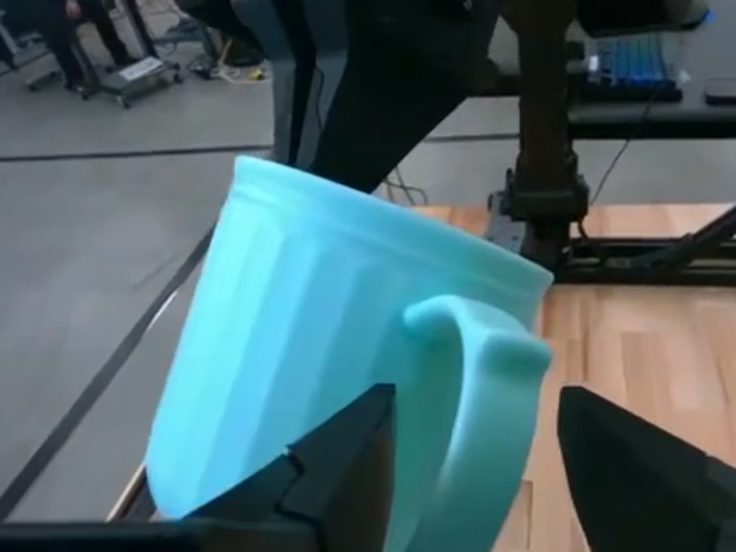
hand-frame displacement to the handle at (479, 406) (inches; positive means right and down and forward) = -0.1, -0.4, -0.7
